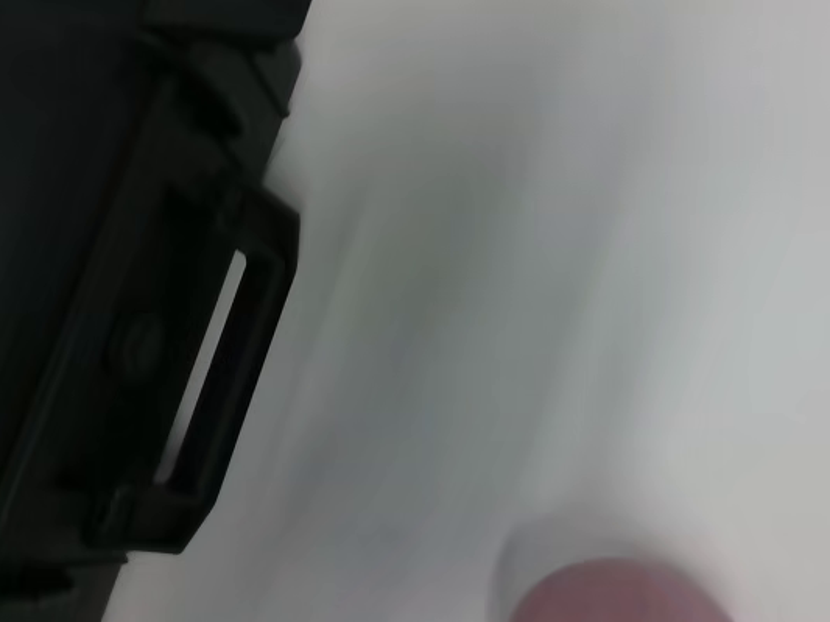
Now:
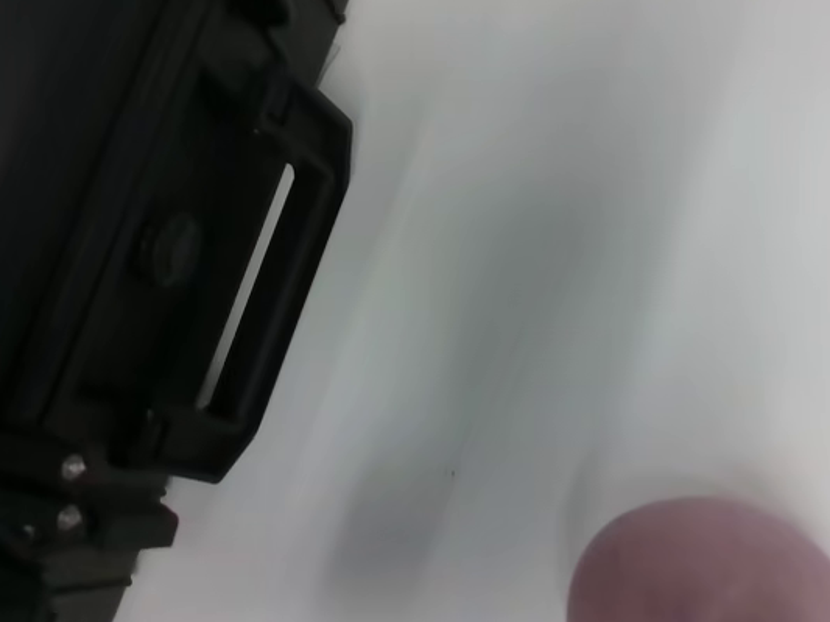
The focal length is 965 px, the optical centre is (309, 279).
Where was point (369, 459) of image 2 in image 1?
[319, 523]
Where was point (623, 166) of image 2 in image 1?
[542, 253]
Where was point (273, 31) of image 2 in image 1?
[229, 141]
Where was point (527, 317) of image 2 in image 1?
[460, 390]
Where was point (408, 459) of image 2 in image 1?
[355, 522]
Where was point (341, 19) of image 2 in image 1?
[285, 114]
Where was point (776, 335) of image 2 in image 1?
[677, 406]
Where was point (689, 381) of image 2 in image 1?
[603, 447]
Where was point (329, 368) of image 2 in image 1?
[280, 439]
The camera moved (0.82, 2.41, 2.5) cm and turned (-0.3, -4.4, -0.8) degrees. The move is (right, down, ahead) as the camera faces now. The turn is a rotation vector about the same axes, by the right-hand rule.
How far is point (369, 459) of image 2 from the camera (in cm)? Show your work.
Same point in image 1: (319, 523)
Lens distortion: small
With the camera's turn undone = (319, 523) rotated by (0.3, 4.4, 0.8) degrees = (390, 519)
Disparity in y = 519 - 459 = 60 px
Pixels from centre = 519 - 279 = 240 px
Depth = (focal length * move down - pixels from centre * move ahead) / disparity = (965 * 2.41 - 240 * 2.5) / 60 = (2325.65 - 600) / 60 = 1725.65 / 60 = 28.8 cm
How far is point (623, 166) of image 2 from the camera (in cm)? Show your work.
Same point in image 1: (542, 253)
Lens distortion: small
With the camera's turn undone = (542, 253) rotated by (0.3, 4.4, 0.8) degrees = (622, 251)
Disparity in y = 251 - 166 = 85 px
Pixels from centre = 251 - 279 = -28 px
Depth = (focal length * move down - pixels from centre * move ahead) / disparity = (965 * 2.41 - (-28) * 2.5) / 85 = (2325.65 - (-70)) / 85 = 2395.65 / 85 = 28.2 cm
